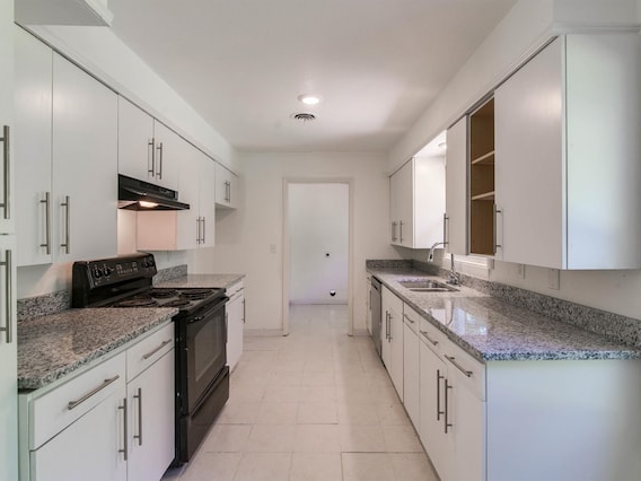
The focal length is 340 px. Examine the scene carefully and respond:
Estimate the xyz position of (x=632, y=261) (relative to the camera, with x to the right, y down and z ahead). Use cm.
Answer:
(118, 8, 126)

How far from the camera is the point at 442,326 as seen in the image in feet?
5.30

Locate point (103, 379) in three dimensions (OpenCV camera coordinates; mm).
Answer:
(-821, 528, 1330)

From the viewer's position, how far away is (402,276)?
3.60m

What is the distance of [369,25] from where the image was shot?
178 cm

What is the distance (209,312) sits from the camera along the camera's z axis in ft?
7.58

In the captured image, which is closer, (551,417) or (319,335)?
(551,417)

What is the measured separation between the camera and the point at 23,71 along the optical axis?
1316 millimetres

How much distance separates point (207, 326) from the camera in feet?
7.45

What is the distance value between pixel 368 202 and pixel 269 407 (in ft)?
9.23

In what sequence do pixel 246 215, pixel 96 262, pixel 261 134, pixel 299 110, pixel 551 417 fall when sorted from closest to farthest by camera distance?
pixel 551 417 < pixel 96 262 < pixel 299 110 < pixel 261 134 < pixel 246 215

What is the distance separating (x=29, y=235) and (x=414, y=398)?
2169 mm

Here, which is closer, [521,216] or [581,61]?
[581,61]

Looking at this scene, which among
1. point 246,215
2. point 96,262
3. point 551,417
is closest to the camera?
point 551,417

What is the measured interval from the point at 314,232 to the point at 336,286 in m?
1.18

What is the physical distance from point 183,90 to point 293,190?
4.31 meters

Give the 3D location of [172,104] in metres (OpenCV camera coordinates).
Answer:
(-1.12, -1.03, 2.63)

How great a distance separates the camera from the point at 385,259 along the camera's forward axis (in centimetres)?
456

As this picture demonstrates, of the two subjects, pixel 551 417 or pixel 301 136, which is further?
pixel 301 136

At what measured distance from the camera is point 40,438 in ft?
3.41

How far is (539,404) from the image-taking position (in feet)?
4.14

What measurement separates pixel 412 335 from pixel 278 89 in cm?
201

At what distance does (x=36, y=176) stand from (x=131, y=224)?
1.31 meters
